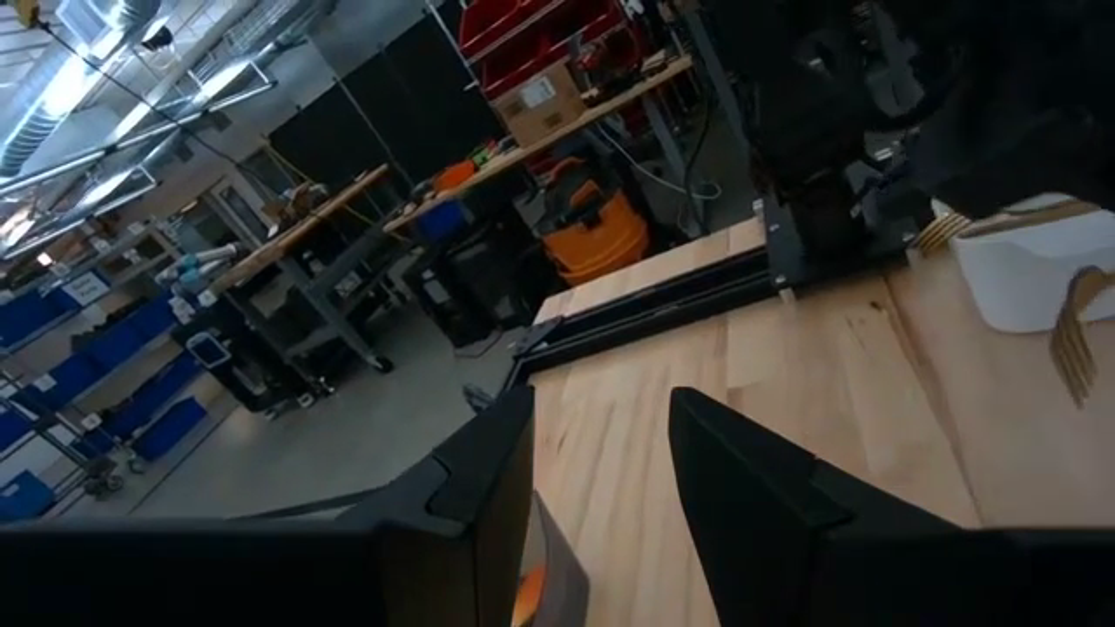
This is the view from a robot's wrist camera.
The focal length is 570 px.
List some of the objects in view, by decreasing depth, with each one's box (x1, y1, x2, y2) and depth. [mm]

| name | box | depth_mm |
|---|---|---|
| blue storage bin | [132, 397, 206, 462] | 4541 |
| blue storage bin | [105, 352, 202, 439] | 4538 |
| blue storage bin | [127, 293, 176, 341] | 4470 |
| blue storage bin | [82, 320, 146, 373] | 4364 |
| blue storage bin | [71, 430, 115, 460] | 4315 |
| blue storage bin | [45, 354, 105, 409] | 4254 |
| metal shelving rack | [0, 223, 181, 505] | 4236 |
| blue storage bin | [415, 199, 467, 242] | 3354 |
| wooden workbench | [209, 165, 389, 294] | 3308 |
| wooden workbench | [383, 56, 693, 233] | 2778 |
| orange shop vacuum | [535, 158, 650, 286] | 2578 |
| cardboard box | [493, 61, 587, 148] | 2537 |
| wooden workbench | [533, 223, 1115, 627] | 393 |
| white plastic bin | [951, 211, 1115, 333] | 344 |
| brown fork | [1049, 266, 1115, 408] | 333 |

